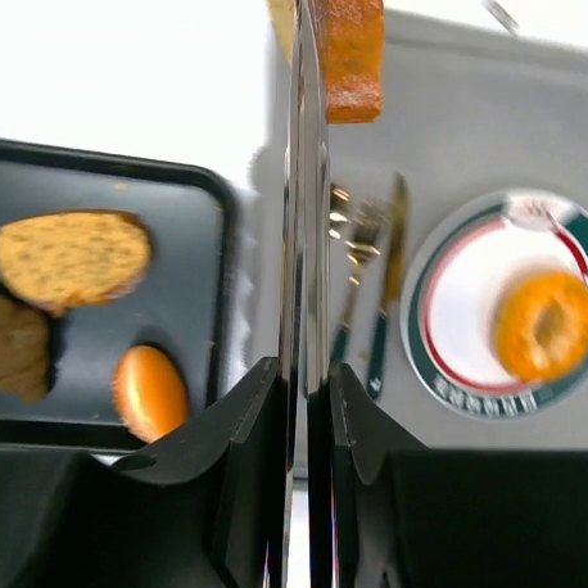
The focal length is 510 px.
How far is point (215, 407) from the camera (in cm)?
10.4
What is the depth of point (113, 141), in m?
0.379
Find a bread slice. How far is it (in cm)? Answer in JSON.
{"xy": [64, 259], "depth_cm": 37.5}
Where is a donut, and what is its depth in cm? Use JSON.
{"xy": [547, 313], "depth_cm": 42.0}
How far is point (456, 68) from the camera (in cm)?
38.5
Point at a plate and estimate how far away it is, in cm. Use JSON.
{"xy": [510, 234], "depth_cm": 42.9}
